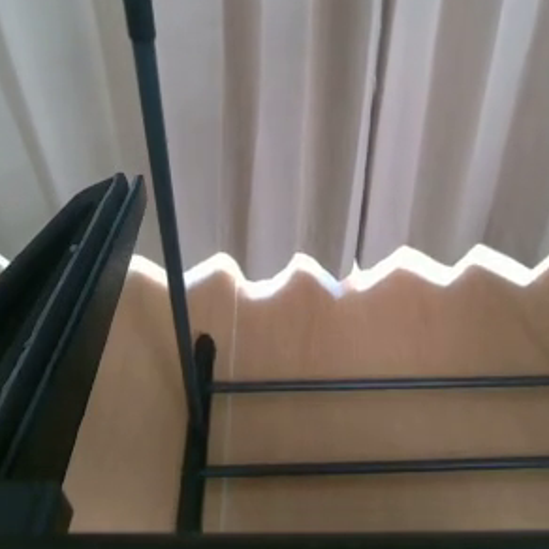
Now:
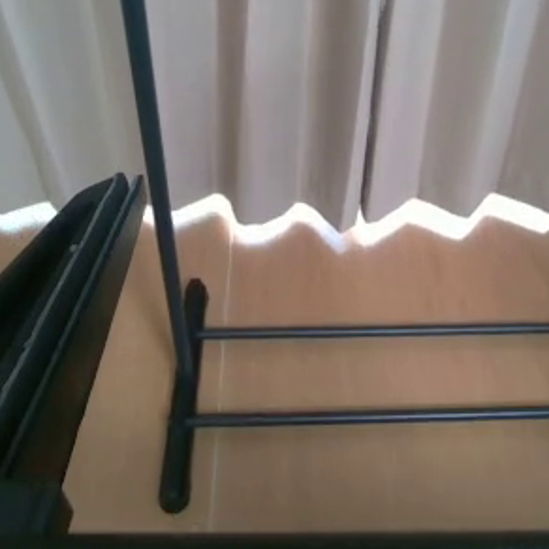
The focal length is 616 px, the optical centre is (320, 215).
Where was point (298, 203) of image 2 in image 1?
[298, 254]
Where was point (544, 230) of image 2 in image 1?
[525, 283]
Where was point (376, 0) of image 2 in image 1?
[371, 94]
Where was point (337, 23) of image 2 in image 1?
[335, 110]
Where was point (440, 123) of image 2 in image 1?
[430, 190]
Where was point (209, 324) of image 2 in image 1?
[217, 378]
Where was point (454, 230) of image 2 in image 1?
[440, 278]
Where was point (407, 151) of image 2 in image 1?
[399, 215]
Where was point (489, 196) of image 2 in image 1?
[475, 247]
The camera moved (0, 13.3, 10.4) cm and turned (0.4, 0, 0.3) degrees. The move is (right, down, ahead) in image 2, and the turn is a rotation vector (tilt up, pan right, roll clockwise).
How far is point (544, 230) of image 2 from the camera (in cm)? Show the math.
In image 1: (525, 283)
Lens distortion: small
Corrected for the turn = (525, 283) rotated by (-0.4, 0, -0.3) degrees = (526, 286)
Parallax in y = 286 - 230 = 56 px
Pixels from centre = 286 - 215 = 71 px
Depth = (focal length * move down - pixels from centre * move ahead) / parallax = (616 * 13.3 - 71 * 10.4) / 56 = (8192.8 - 738.4) / 56 = 7454.4 / 56 = 133.1 cm
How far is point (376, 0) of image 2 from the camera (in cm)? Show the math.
In image 1: (371, 94)
Lens distortion: small
Corrected for the turn = (371, 94) rotated by (-0.4, 0, -0.3) degrees = (370, 98)
Parallax in y = 98 - 0 = 98 px
Pixels from centre = 98 - 215 = -117 px
Depth = (focal length * move down - pixels from centre * move ahead) / parallax = (616 * 13.3 - (-117) * 10.4) / 98 = (8192.8 - (-1216.8)) / 98 = 9409.6 / 98 = 96.0 cm
